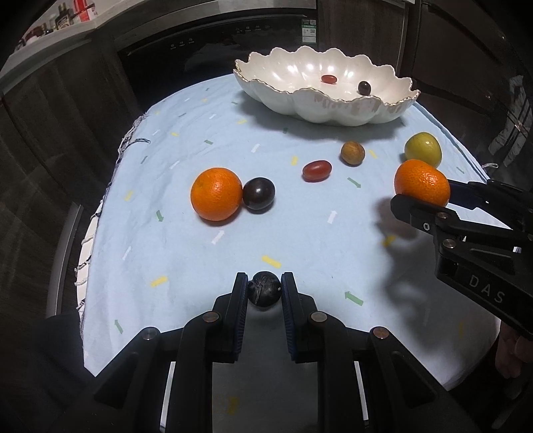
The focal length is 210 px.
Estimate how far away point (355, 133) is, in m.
0.227
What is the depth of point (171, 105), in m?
0.322
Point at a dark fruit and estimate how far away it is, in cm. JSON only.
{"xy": [260, 190], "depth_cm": 16.3}
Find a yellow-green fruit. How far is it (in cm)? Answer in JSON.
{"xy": [422, 146], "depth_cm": 15.8}
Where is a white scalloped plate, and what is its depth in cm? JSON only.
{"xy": [283, 80], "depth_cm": 30.8}
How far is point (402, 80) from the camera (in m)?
0.216
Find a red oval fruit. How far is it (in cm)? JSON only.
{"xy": [317, 170], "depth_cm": 18.1}
